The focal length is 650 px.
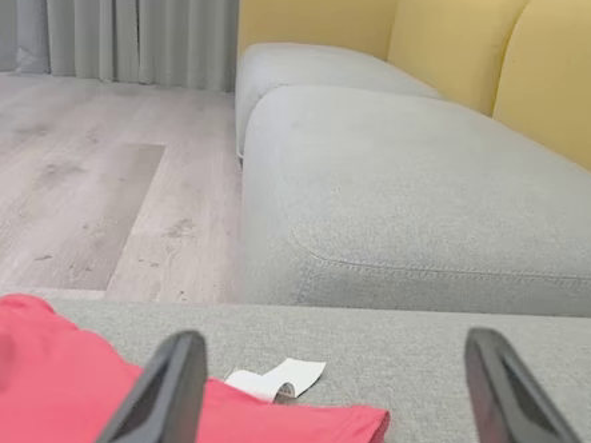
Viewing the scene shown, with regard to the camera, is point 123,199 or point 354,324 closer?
point 354,324

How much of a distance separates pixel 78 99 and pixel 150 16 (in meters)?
0.749

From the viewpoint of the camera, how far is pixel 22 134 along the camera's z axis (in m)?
2.282

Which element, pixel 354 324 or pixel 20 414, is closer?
pixel 20 414

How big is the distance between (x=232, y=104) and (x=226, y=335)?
2.939 metres

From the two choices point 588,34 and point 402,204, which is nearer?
point 402,204

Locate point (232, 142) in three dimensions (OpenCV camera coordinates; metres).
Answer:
(-0.230, -0.290, 2.502)

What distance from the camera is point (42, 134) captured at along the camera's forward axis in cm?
231.0

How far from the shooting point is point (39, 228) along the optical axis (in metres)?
1.501

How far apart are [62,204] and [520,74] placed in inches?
45.17

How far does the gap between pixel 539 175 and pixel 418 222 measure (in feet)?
1.005

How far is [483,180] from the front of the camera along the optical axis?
2.677 feet

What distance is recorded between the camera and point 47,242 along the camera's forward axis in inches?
56.34

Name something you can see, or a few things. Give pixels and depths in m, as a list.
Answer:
- garment (39, 431): 0.203 m

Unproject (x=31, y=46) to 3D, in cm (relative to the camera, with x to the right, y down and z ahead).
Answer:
(-132.7, -87.6, 346.9)

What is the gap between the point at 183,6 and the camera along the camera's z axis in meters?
3.489

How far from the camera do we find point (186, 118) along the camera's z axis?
283.4cm

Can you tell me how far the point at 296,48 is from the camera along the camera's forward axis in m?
2.428
